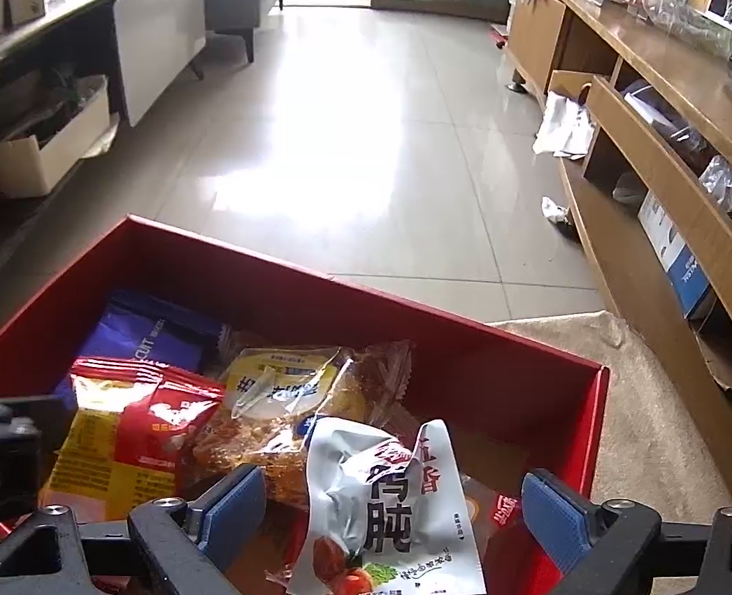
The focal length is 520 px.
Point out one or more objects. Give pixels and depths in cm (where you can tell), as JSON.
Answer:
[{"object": "white pouch", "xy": [385, 535], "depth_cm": 16.5}, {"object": "clear-wrapped pastry", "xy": [294, 416]}]

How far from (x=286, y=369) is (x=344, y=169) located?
82.1cm

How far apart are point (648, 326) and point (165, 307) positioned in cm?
52.8

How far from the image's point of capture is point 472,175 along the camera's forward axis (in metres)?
1.026

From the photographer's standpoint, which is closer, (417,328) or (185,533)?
(185,533)

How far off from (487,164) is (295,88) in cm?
59.6

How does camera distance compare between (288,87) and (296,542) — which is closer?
(296,542)

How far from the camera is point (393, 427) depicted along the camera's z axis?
8.69 inches

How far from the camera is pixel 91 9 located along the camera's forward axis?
2.216 feet

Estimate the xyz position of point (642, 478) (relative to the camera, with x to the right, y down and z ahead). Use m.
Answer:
(0.151, 0.096, 0.244)

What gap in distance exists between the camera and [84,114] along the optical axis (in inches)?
29.41

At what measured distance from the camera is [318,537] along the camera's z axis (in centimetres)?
16.2

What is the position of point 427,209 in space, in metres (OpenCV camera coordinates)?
(0.108, -0.158, 0.921)

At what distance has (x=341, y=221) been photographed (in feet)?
2.884

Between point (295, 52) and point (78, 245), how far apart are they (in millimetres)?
1107

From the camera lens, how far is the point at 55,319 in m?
0.250

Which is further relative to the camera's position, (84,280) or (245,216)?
(245,216)

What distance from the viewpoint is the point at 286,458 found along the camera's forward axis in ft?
0.639
